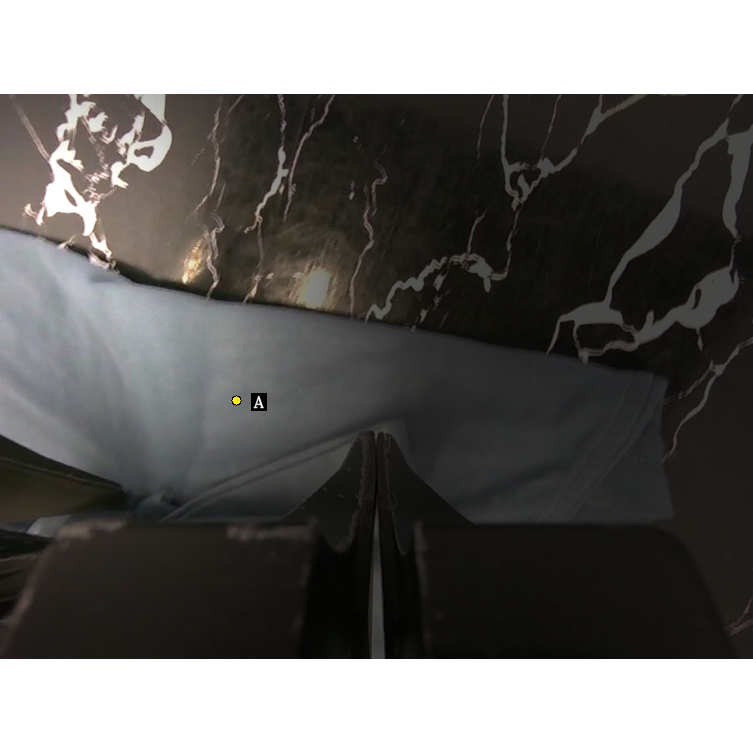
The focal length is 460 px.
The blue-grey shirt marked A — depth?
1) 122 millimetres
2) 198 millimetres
2)
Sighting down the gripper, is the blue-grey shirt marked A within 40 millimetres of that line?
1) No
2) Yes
1)
